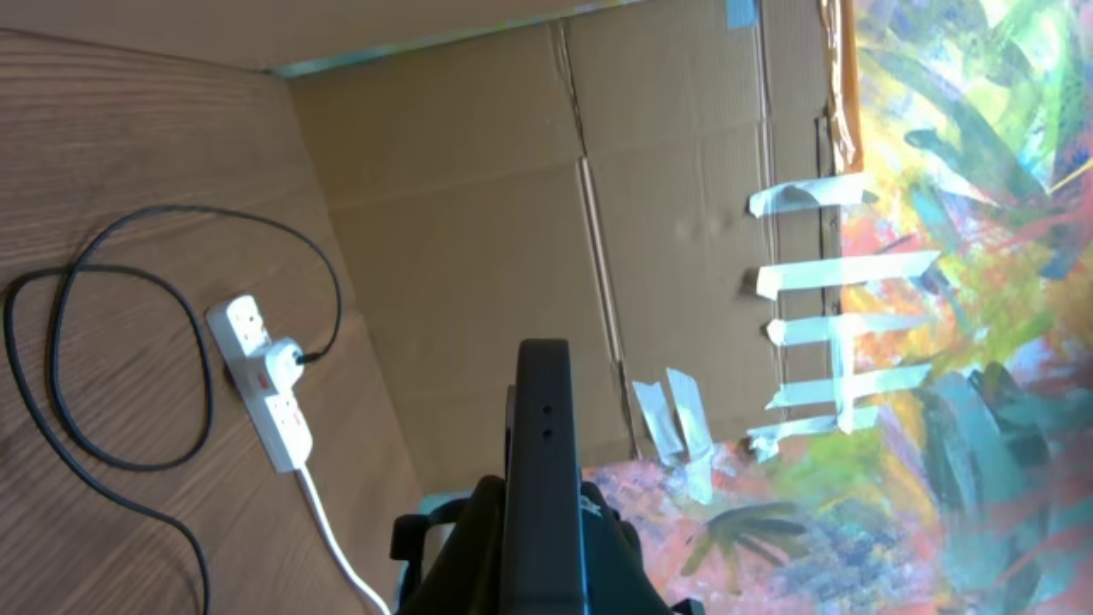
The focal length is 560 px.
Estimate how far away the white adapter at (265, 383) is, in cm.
56.8
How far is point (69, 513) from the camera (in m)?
0.383
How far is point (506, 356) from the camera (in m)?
1.033
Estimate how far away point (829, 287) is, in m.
0.993
